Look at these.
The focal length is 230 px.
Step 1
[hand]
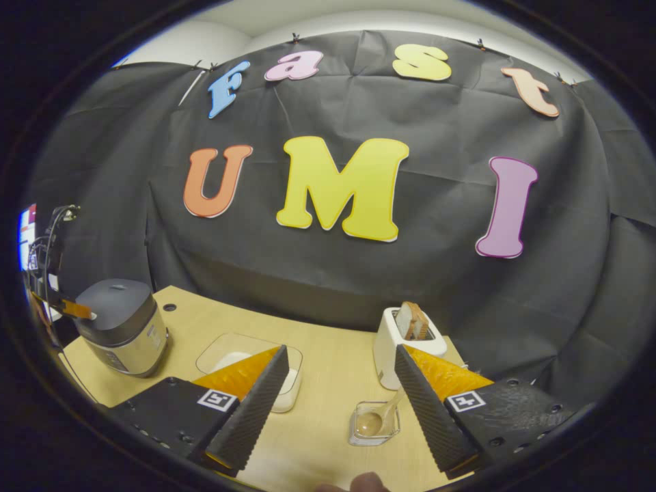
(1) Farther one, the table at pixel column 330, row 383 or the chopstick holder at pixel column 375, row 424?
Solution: the table
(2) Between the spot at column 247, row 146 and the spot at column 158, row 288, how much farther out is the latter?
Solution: around 27.9 cm
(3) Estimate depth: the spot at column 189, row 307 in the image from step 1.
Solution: around 69.1 cm
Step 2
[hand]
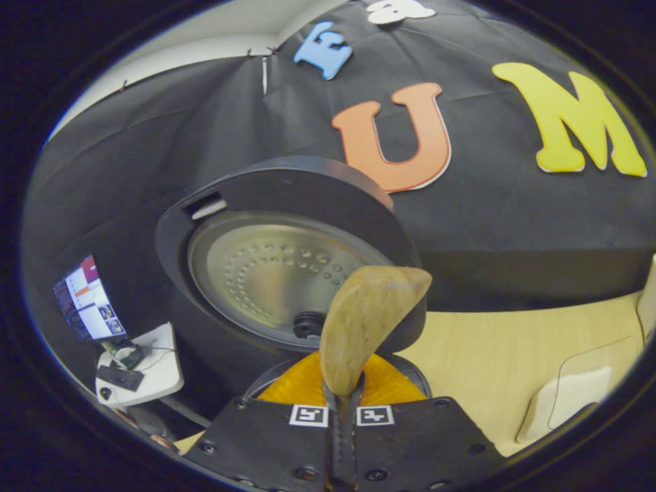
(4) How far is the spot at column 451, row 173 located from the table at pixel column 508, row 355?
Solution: around 43.1 cm
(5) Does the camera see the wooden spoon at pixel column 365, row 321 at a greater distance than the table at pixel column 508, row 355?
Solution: nope
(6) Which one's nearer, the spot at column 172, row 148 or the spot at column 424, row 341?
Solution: the spot at column 424, row 341
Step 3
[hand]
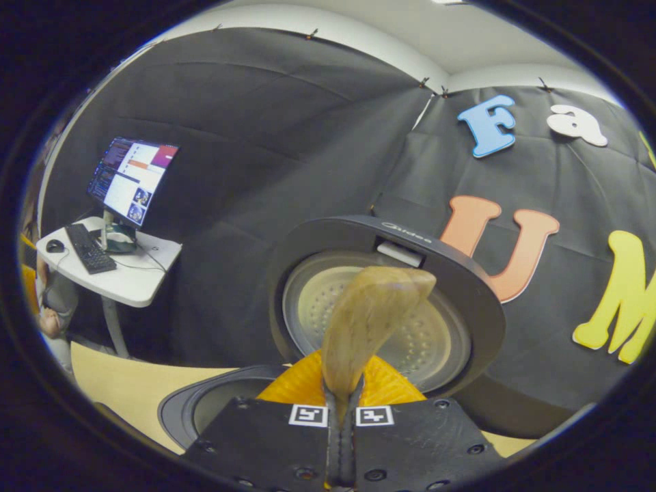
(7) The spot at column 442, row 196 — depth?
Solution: around 62.4 cm
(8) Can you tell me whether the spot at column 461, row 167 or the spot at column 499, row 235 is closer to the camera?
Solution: the spot at column 499, row 235
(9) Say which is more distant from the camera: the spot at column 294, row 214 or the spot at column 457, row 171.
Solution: the spot at column 294, row 214
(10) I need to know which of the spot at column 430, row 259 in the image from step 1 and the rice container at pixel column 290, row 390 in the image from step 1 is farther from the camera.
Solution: the spot at column 430, row 259 in the image from step 1
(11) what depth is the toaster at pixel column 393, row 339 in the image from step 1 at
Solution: around 38.9 cm
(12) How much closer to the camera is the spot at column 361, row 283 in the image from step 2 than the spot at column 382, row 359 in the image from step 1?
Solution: 34.9 cm
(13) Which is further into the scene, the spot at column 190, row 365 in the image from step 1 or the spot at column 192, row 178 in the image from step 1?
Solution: the spot at column 192, row 178 in the image from step 1
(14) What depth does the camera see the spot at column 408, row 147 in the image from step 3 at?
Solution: around 81.0 cm
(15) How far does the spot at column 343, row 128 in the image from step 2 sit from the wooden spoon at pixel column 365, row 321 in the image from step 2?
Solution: around 63.3 cm
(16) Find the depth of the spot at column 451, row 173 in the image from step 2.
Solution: around 41.2 cm
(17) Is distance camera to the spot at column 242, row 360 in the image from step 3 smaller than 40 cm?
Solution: nope
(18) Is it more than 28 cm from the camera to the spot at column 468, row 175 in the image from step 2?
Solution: yep
